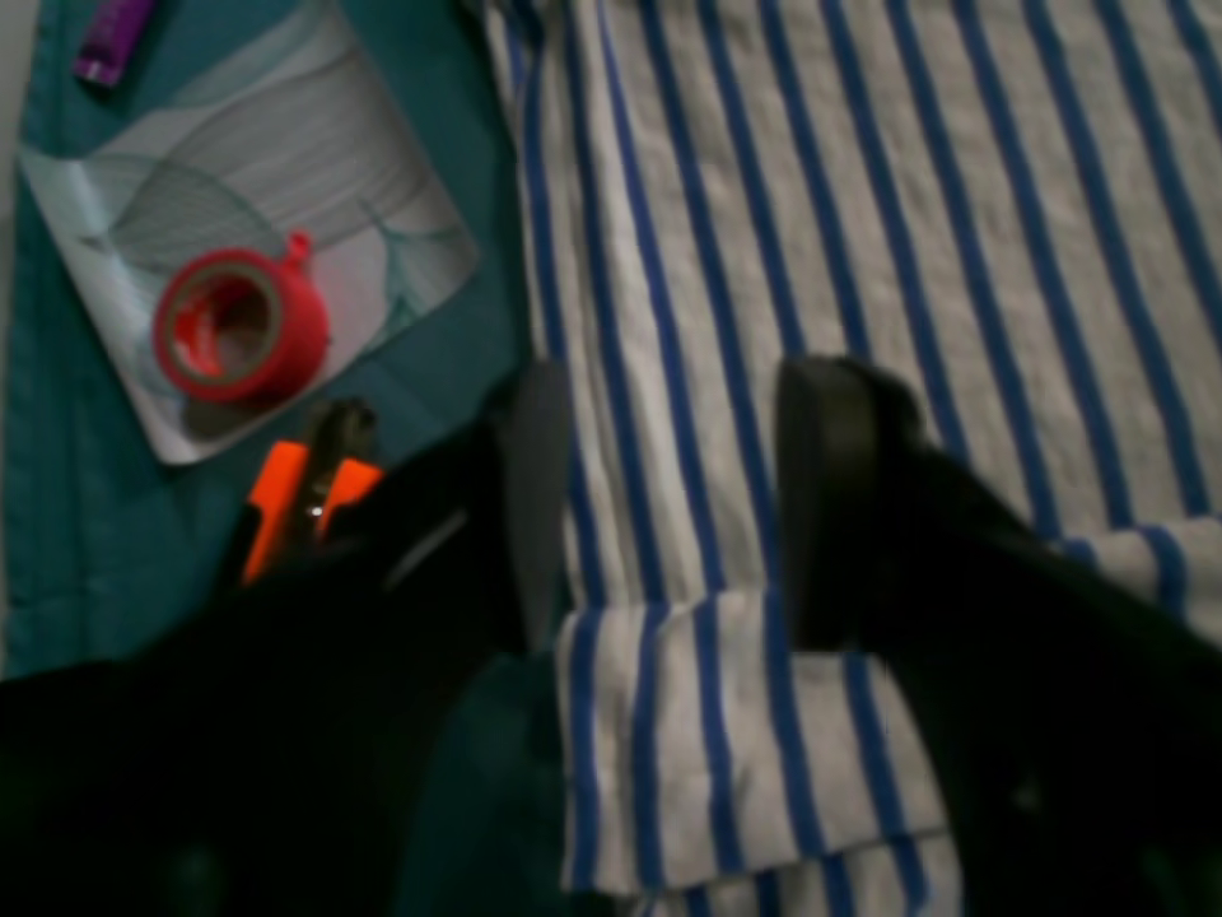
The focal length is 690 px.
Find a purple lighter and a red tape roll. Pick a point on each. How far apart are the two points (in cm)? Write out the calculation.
Purple lighter: pixel (102, 65), depth ≈ 23.5 cm
Red tape roll: pixel (238, 329), depth ≈ 22.1 cm
Difference across the image ≈ 11.1 cm
Depth difference = 23.5 − 22.1 = 1.4 cm
Total distance = √(difference across the image² + depth difference²) = √(11.1² + 1.4²) = 11.2 cm
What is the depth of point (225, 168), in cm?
23.0
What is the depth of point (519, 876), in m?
0.184
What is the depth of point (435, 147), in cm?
21.9
